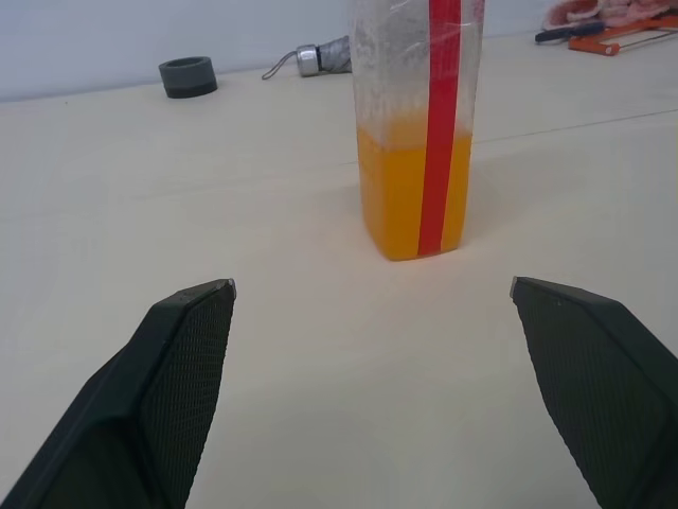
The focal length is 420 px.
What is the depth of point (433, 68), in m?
0.164
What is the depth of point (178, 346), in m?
0.069
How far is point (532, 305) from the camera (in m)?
0.096
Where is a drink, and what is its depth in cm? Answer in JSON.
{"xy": [411, 192], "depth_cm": 19.1}
